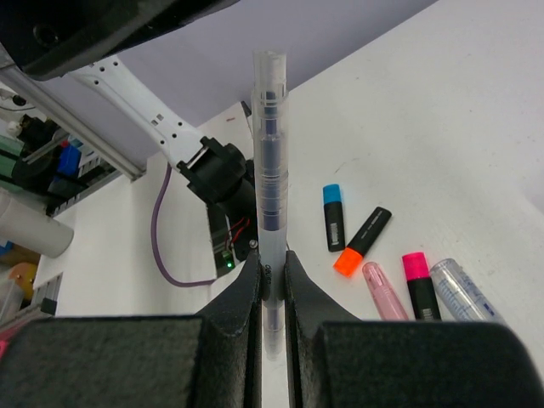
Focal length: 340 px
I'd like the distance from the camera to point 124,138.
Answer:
29.1 inches
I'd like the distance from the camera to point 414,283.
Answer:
14.8 inches
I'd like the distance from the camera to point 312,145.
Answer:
23.2 inches
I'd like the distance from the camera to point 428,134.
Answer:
19.4 inches
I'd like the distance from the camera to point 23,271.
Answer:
81.1 inches
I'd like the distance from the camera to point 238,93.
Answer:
29.1 inches
